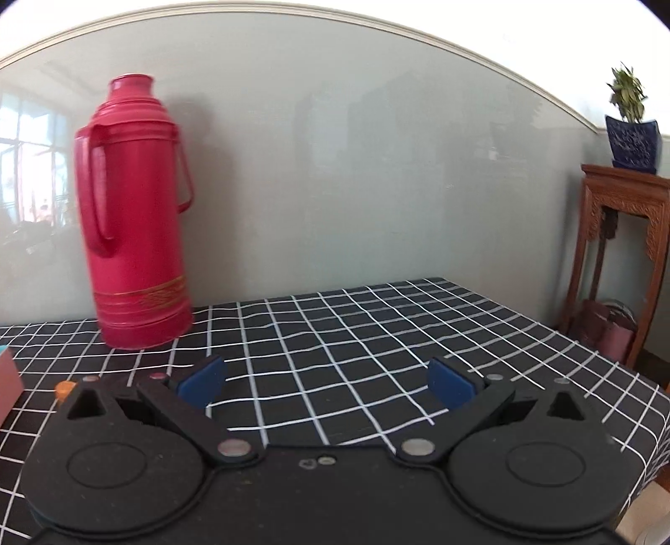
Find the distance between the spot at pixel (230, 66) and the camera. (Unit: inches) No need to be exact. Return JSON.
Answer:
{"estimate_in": 16}
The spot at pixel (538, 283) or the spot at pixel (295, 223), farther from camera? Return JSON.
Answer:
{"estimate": "spot at pixel (538, 283)"}
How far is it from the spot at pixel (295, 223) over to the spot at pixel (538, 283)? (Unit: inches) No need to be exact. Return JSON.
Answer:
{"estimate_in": 31}
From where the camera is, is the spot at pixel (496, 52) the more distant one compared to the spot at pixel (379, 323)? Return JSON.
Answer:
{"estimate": true}
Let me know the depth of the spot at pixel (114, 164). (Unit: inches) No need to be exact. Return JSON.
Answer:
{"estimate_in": 11}
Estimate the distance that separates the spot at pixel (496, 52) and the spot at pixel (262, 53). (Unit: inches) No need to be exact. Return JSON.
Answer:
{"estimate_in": 24}
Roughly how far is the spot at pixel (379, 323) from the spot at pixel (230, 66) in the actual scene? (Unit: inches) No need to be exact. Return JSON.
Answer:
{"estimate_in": 19}
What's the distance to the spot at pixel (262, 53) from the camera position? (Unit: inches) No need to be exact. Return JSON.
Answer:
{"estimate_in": 16}
